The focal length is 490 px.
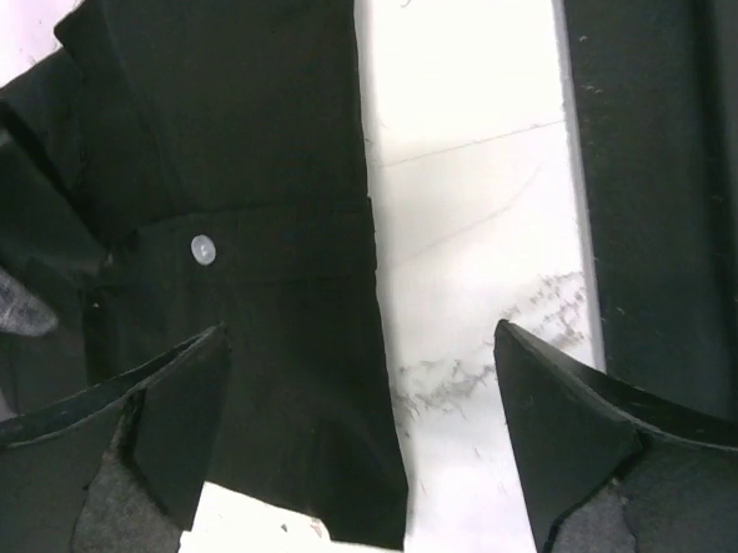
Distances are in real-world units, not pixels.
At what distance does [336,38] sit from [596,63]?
93 millimetres

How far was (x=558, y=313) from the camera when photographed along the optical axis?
0.169 m

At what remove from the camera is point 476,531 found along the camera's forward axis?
0.196m

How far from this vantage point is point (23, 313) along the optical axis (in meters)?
0.192

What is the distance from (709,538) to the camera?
0.060 metres

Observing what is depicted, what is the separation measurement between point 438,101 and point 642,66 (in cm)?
6.7

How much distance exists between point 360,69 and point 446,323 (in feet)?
0.358

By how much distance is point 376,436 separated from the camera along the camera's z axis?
0.206 m

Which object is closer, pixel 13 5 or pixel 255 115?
pixel 255 115

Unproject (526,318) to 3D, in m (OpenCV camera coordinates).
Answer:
(0.056, 0.015, 0.175)

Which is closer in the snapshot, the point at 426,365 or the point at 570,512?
the point at 570,512

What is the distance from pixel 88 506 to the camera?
0.240ft

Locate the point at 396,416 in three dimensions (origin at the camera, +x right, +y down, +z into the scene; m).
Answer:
(0.012, 0.060, 0.211)

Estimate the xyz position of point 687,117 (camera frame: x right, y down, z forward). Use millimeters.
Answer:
(93, -46, 141)

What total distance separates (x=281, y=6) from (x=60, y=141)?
18.9 centimetres

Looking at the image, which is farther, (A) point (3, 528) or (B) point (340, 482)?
(B) point (340, 482)

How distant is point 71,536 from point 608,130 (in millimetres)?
167

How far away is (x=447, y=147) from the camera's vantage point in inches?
7.21

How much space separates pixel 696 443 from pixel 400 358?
0.484 ft

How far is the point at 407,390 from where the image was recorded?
206 mm

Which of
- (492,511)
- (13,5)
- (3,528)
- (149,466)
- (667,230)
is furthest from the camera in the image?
(13,5)

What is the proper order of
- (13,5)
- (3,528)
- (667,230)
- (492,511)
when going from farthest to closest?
(13,5)
(492,511)
(667,230)
(3,528)

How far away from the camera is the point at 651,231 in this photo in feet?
0.492
